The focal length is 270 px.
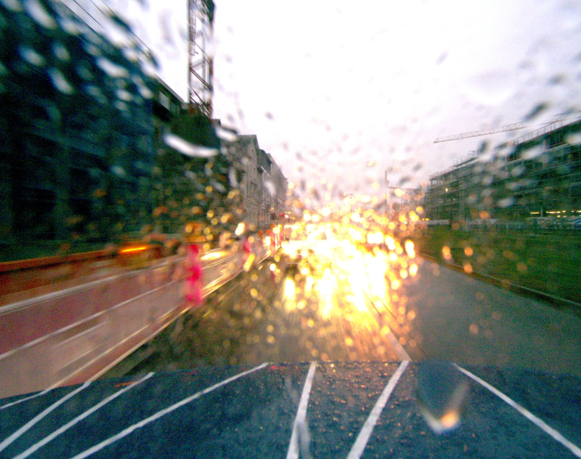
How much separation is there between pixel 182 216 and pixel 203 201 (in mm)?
920

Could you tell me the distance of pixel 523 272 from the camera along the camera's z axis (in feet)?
24.5

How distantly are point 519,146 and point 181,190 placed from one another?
7577cm

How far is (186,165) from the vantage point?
10048 millimetres

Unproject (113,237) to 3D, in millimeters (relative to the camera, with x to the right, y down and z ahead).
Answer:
(-8335, 365, 13740)

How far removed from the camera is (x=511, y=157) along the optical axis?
5934cm

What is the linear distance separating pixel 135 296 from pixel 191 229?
6967 millimetres

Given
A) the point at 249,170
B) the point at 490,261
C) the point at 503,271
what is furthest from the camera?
the point at 249,170

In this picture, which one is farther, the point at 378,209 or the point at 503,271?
the point at 378,209

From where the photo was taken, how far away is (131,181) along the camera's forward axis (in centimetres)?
1236

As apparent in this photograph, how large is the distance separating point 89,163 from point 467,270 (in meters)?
13.6

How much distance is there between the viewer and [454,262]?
941 cm

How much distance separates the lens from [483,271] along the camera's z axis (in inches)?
301

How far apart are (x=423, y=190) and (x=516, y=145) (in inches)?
2042

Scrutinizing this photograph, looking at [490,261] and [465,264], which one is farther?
[490,261]

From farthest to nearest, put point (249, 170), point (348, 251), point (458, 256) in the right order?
point (249, 170)
point (348, 251)
point (458, 256)

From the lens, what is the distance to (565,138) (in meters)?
51.4

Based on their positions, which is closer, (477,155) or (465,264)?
(465,264)

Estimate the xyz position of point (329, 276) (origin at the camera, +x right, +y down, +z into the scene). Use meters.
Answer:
(1.27, 1.45, 8.42)

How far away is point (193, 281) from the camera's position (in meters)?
4.60

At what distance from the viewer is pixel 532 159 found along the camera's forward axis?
54.1 meters

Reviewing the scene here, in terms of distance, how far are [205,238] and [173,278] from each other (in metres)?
6.07

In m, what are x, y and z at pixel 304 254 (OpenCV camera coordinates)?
(0.50, 0.84, 9.33)
